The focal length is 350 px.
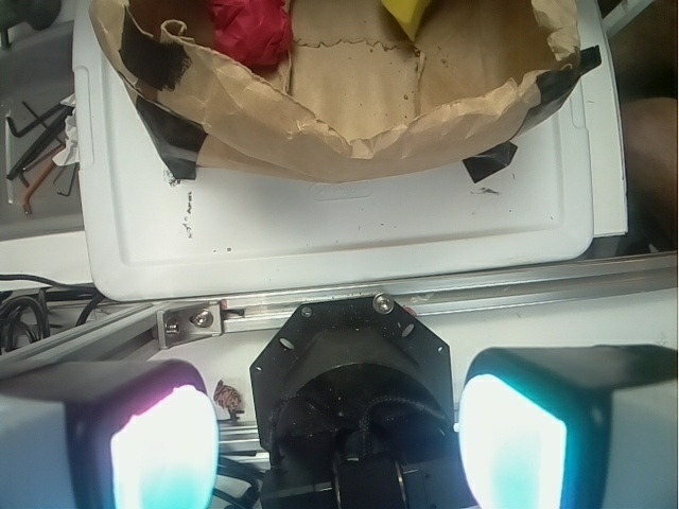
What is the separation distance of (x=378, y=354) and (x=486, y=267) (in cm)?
12.8

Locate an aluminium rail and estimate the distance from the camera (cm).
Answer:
(529, 285), 28.7 cm

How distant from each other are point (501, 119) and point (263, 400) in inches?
9.89

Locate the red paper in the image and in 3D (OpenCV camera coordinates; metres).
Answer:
(250, 29), at (-0.050, -0.159, 0.234)

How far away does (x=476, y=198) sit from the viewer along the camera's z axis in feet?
0.938

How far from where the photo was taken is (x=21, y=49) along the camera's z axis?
13.05 inches

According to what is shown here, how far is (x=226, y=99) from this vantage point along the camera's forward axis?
15.7 cm

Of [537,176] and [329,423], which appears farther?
[537,176]

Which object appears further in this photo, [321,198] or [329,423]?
[321,198]

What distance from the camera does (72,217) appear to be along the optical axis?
30.6 centimetres

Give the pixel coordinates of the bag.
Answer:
(360,138)

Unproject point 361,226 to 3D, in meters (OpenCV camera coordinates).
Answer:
(0.032, -0.027, 0.289)

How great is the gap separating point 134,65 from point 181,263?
0.549ft

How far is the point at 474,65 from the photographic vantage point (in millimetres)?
279

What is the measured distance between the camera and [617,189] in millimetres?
284

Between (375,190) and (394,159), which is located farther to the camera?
(375,190)

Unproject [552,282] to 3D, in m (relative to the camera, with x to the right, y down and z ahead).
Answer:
(0.194, 0.020, 0.287)

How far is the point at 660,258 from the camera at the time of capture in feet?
0.936

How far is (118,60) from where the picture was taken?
6.40 inches

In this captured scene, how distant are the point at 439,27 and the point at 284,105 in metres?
0.213
